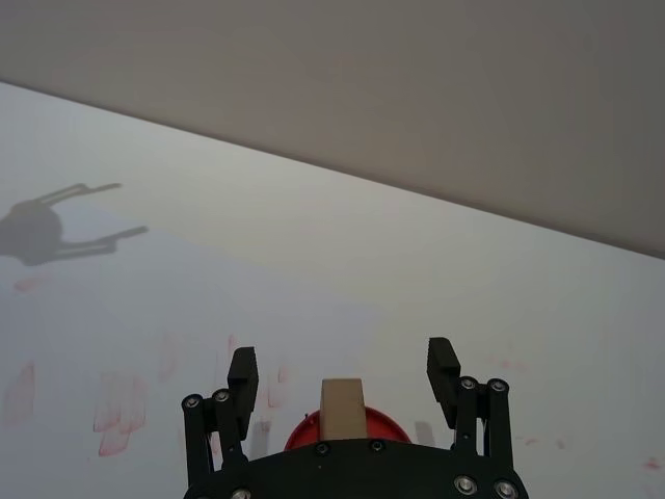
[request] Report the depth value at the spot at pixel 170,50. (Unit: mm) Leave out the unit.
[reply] 460
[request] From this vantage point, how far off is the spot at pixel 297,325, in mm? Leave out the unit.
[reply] 267
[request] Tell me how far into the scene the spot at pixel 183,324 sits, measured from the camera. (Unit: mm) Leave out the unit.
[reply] 260
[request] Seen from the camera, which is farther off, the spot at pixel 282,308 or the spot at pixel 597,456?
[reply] spot at pixel 282,308
